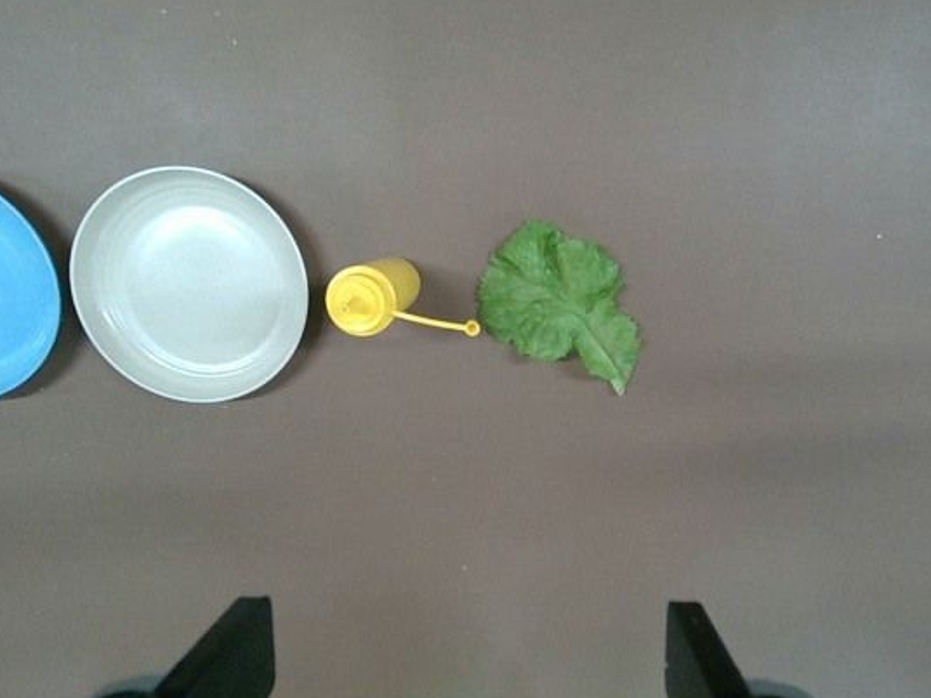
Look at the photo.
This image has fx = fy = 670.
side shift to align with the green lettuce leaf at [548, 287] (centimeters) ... 3.9 to the right
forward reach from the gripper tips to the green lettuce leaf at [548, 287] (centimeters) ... 42.8
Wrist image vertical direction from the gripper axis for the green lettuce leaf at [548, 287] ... up
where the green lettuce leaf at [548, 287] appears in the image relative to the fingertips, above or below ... above
